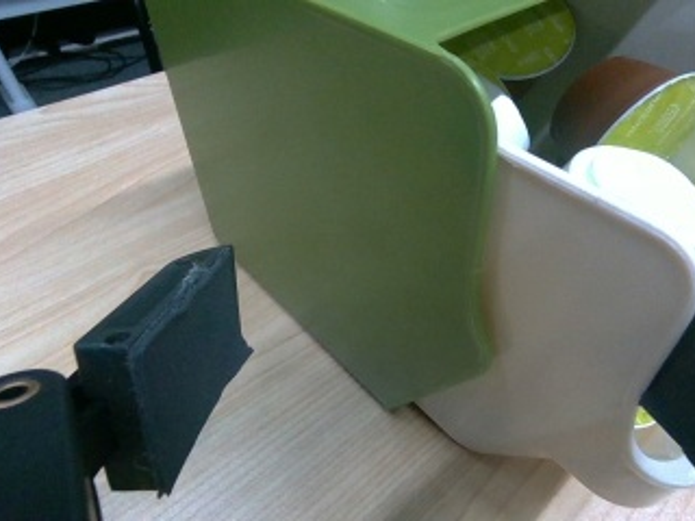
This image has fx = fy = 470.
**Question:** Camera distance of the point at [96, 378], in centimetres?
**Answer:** Estimated at 6.6 cm.

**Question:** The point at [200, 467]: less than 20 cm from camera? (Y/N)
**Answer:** Y

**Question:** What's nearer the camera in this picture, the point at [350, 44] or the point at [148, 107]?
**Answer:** Going with the point at [350, 44].

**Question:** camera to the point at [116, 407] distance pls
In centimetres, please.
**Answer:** It's roughly 6.7 cm from the lens.

